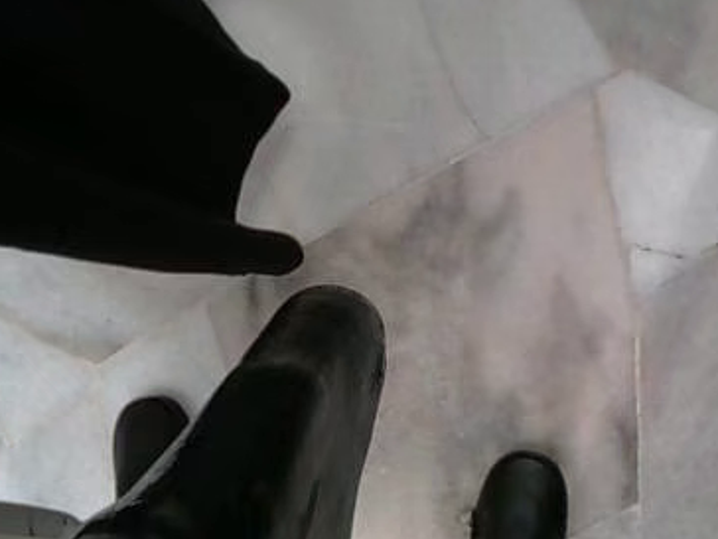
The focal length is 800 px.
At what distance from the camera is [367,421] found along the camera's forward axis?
3.76 inches

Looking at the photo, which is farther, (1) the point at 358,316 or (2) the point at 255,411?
(1) the point at 358,316

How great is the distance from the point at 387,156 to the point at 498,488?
28.6 centimetres

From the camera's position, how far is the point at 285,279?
2.240ft

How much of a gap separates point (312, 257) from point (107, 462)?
0.241 m

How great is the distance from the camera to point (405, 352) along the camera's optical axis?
0.654 meters

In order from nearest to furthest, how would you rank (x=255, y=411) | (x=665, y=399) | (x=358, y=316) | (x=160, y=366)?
1. (x=255, y=411)
2. (x=358, y=316)
3. (x=665, y=399)
4. (x=160, y=366)

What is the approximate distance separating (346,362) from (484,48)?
62.8cm

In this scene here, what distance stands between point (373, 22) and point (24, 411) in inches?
17.65

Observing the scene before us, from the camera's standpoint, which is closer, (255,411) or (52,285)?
(255,411)

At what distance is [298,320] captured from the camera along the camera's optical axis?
0.091 meters

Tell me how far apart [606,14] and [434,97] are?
16.2 centimetres

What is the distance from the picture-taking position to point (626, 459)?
1.986 ft

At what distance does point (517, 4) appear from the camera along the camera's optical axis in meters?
0.667

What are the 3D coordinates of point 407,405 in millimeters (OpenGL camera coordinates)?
(41, -111, -649)

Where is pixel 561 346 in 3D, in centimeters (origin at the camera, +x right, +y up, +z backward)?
(16.3, -6.2, -62.6)

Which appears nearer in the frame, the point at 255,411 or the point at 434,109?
the point at 255,411

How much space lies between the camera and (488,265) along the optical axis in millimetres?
647

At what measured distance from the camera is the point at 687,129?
2.043 ft

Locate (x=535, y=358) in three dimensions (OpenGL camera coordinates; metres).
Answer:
(0.142, -0.072, -0.629)

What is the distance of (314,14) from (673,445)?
0.475 metres

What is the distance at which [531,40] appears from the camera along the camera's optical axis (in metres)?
0.661

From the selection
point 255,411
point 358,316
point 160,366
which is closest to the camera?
point 255,411
